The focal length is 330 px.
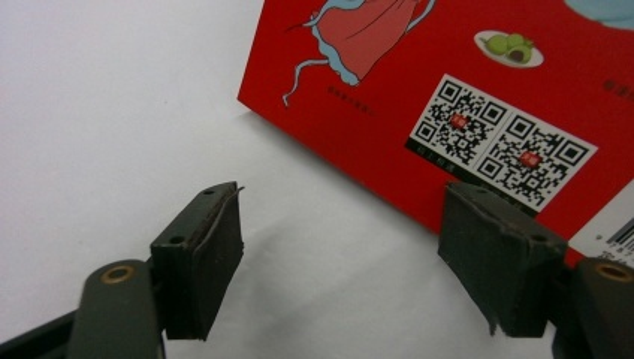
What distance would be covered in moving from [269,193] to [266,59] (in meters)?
0.054

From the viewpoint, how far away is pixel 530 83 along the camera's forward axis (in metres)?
0.085

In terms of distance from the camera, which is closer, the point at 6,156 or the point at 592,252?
the point at 592,252

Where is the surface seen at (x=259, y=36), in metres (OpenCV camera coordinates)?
(-0.023, -0.058, 0.130)

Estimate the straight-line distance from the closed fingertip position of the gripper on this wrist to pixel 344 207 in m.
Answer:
0.010

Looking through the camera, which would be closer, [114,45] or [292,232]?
[292,232]

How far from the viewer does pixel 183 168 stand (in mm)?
132

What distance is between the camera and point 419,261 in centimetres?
11.3

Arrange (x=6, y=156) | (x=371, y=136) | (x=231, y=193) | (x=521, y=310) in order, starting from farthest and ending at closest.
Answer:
1. (x=6, y=156)
2. (x=371, y=136)
3. (x=231, y=193)
4. (x=521, y=310)

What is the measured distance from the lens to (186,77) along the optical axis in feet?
0.519

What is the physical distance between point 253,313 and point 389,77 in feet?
0.294

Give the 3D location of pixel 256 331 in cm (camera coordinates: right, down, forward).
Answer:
(-1.9, 4.8, 10.2)

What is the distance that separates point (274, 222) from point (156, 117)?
7.7cm

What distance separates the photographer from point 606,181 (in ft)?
0.267

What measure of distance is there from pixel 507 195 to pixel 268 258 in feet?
0.251

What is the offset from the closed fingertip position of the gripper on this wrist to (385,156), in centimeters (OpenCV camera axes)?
(1.4, -1.6, 0.2)

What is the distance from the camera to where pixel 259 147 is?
137 millimetres

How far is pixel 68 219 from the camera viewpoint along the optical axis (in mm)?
123

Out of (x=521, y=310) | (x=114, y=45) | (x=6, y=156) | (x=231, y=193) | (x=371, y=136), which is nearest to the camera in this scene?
(x=521, y=310)

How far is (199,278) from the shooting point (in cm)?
6.7

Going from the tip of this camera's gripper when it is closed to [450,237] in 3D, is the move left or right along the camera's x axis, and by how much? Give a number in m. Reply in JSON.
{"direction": "right", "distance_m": 0.026}

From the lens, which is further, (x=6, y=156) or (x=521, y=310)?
(x=6, y=156)

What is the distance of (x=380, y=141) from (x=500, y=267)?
2.35 inches

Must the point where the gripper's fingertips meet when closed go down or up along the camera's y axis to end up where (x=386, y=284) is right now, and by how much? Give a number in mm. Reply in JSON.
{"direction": "down", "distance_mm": 28}

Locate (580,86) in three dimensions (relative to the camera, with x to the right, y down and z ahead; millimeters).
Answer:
(65, -23, 80)

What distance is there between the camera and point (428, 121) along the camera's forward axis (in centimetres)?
10.3

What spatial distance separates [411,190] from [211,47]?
0.128 meters
